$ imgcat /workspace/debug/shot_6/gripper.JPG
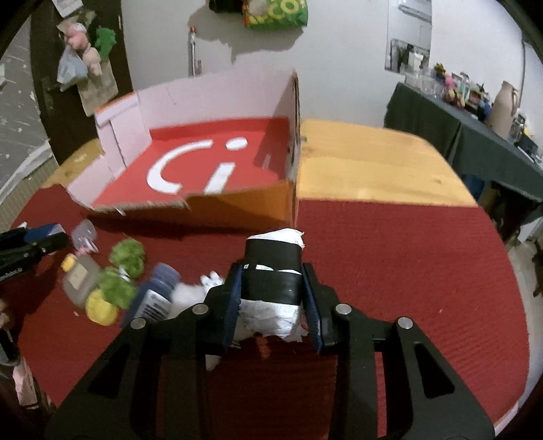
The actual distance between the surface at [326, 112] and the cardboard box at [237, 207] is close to 126.2 cm.
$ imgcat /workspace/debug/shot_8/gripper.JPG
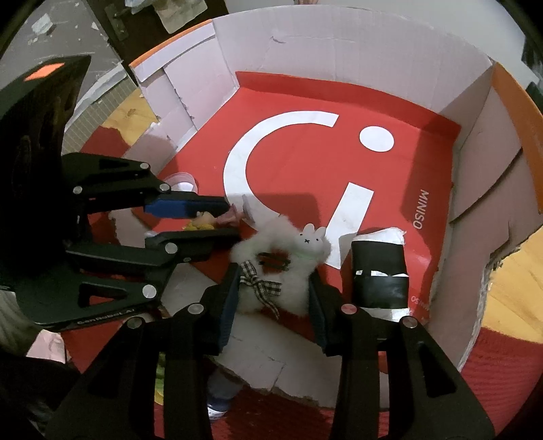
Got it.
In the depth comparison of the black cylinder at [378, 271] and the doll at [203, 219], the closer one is the black cylinder.
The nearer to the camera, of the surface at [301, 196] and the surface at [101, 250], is the surface at [101, 250].
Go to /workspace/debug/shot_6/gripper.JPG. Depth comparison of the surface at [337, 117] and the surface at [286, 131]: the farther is the surface at [337, 117].
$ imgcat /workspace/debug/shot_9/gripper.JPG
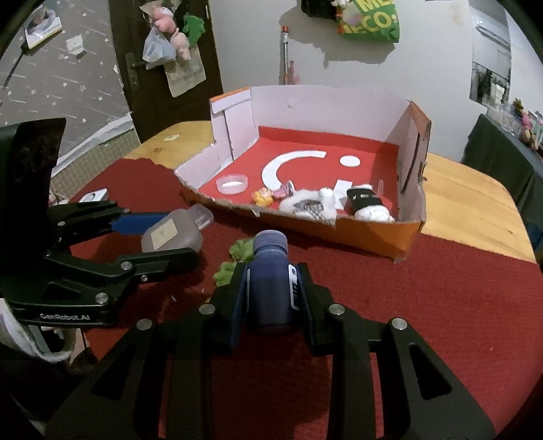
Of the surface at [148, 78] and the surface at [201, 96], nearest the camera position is the surface at [148, 78].
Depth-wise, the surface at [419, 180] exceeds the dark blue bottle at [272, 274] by 7.5 cm.
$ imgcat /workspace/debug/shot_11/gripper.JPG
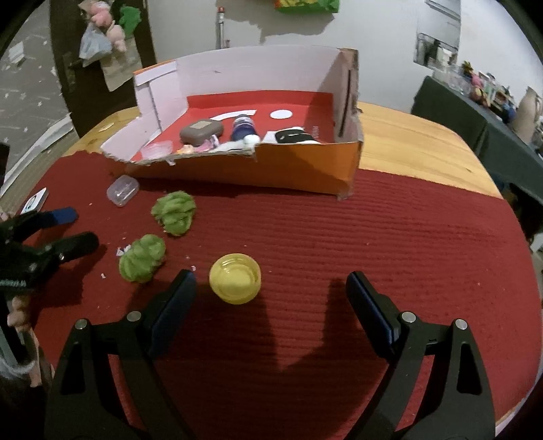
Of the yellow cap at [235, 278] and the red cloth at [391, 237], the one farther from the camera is the red cloth.
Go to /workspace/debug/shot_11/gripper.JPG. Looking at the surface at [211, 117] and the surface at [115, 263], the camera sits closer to the surface at [115, 263].
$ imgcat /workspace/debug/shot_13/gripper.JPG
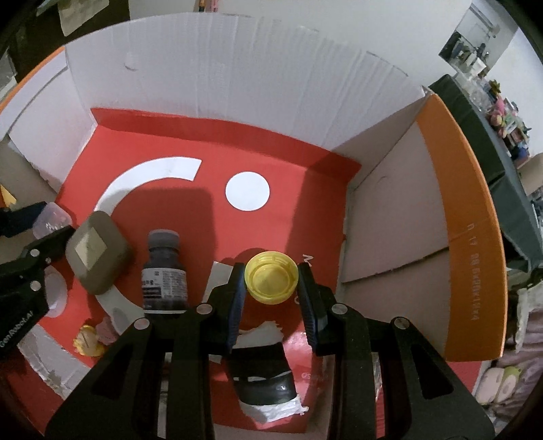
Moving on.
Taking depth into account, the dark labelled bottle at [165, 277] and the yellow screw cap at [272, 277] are 5.8 cm apart.
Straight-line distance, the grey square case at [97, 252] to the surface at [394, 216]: 18.3 cm.
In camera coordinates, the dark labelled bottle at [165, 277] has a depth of 9.7 cm.
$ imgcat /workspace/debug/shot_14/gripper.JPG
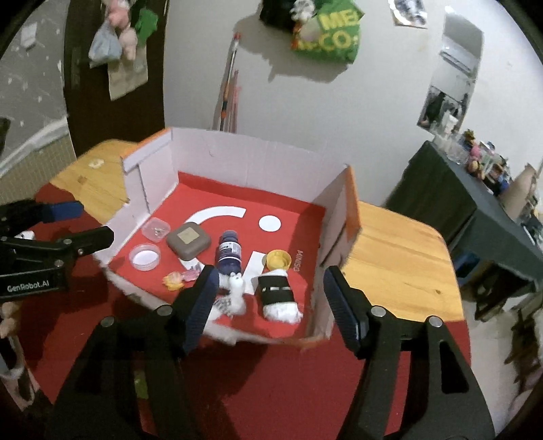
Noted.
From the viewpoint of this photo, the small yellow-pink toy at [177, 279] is 20.7 cm away.
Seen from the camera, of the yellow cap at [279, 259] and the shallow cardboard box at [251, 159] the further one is the shallow cardboard box.
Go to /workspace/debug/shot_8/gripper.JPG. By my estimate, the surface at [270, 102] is 21.2 cm from the camera.
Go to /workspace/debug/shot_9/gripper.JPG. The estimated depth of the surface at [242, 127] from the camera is 34.9 cm.
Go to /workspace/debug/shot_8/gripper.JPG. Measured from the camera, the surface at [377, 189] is 14.3 cm away.
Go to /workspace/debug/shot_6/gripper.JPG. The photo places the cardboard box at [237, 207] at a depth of 14.7 cm.
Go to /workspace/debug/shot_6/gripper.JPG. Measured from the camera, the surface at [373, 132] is 35.9 cm away.
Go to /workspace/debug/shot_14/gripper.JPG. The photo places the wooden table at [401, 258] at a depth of 31.0 cm.
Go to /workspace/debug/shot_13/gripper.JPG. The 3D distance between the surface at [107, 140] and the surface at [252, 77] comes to 15.2 cm.
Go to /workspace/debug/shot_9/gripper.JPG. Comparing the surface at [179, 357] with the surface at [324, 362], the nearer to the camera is the surface at [179, 357].
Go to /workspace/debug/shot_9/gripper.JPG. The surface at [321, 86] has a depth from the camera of 28.5 cm.
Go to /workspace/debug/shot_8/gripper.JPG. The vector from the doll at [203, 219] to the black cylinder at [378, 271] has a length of 11.2 cm.
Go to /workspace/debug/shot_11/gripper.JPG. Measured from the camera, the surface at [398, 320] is 6.5 cm away.
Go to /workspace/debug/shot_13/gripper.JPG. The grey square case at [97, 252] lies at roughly 9.7 cm from the camera.
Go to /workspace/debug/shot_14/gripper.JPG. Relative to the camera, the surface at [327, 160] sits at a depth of 27.9 cm.
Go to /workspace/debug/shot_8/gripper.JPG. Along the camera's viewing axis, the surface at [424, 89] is 11.7 cm out.
